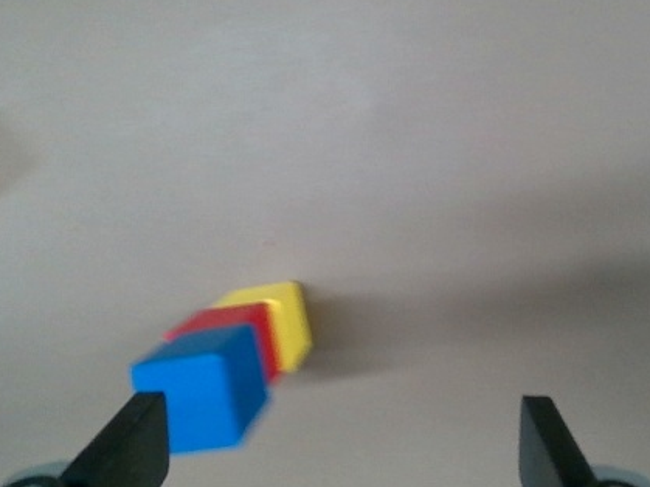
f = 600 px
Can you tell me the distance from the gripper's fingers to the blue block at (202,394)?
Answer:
I estimate 14.4 centimetres.
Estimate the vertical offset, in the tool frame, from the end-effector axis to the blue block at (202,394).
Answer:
It's 4.8 centimetres down.
